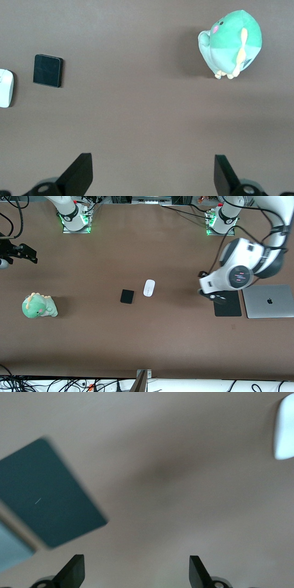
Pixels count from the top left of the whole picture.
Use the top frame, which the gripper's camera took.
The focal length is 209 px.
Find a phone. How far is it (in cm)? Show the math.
Pixel: (47, 70)
Edges: (34, 69), (62, 71)
Size in the image = √((62 - 34)² + (71 - 69)²) = 28 px
Physical size ≈ 7.9 cm
Distance from the camera = focal length × physical size / size in the image = 209 × 7.9 / 28 = 59.0 cm
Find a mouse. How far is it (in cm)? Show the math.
Pixel: (3, 88)
Edges: (5, 69), (5, 107)
Size in the image = 107 - 69 = 38 px
Physical size ≈ 11.2 cm
Distance from the camera = focal length × physical size / size in the image = 209 × 11.2 / 38 = 61.6 cm
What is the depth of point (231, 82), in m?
0.577
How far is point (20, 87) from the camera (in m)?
0.602
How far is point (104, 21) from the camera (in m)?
0.563
